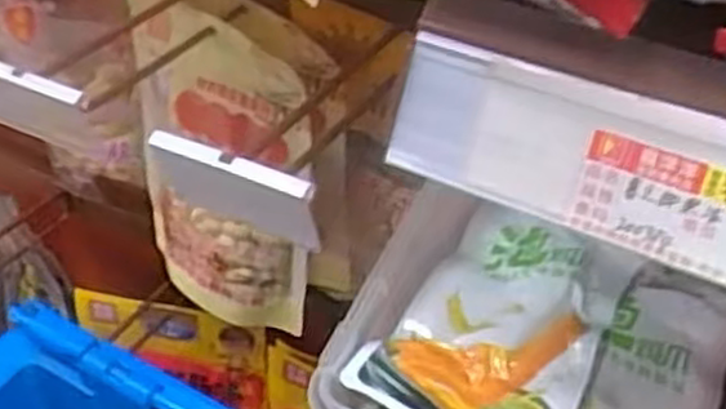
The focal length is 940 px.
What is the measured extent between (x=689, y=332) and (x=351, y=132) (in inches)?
11.32

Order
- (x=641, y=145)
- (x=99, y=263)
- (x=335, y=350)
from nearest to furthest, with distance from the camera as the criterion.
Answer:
1. (x=641, y=145)
2. (x=335, y=350)
3. (x=99, y=263)

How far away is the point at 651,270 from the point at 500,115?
0.210m

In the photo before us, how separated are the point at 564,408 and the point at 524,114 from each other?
0.152 m

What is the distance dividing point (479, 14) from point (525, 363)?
0.168 m

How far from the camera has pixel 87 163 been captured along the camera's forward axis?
764mm

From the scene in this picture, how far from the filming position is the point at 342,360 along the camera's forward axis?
0.386 metres

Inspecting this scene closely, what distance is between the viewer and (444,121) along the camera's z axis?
28.8cm

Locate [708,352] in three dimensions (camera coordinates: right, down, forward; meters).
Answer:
(0.156, 0.067, 0.432)

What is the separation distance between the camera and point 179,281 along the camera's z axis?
2.329 ft

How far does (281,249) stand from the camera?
64.1 cm

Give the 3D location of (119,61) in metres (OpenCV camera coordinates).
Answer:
(-0.184, -0.108, 0.703)

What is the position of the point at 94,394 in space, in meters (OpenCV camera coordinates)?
(-0.115, 0.081, 0.399)

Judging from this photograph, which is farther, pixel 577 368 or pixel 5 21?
pixel 5 21

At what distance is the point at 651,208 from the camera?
26.7 cm

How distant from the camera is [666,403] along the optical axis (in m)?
0.410

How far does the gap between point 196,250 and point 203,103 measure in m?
0.113

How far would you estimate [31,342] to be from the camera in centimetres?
41.0

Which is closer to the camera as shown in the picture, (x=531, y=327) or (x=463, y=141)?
(x=463, y=141)

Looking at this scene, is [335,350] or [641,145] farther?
[335,350]

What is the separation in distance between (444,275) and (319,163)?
0.260 m

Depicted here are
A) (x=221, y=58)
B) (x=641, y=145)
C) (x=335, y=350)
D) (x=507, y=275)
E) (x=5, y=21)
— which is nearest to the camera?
(x=641, y=145)

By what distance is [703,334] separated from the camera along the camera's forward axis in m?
0.437
